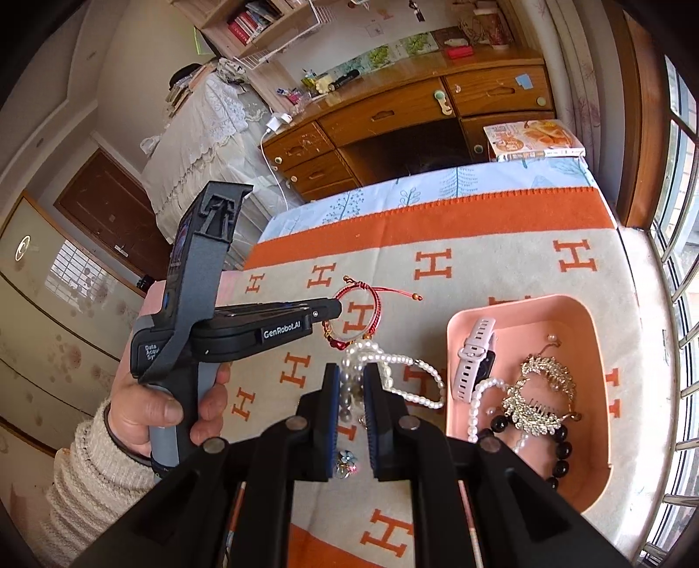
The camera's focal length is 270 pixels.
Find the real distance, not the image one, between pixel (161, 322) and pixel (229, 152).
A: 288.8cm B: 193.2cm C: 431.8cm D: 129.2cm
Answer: D
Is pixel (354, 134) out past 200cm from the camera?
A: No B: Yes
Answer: A
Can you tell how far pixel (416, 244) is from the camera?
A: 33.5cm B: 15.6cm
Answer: A
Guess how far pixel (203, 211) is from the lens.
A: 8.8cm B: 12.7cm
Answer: B
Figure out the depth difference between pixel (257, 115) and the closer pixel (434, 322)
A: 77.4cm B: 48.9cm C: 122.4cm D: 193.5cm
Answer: A
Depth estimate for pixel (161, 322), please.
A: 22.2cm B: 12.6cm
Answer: B
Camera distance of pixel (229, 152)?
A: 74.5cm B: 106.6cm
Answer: B
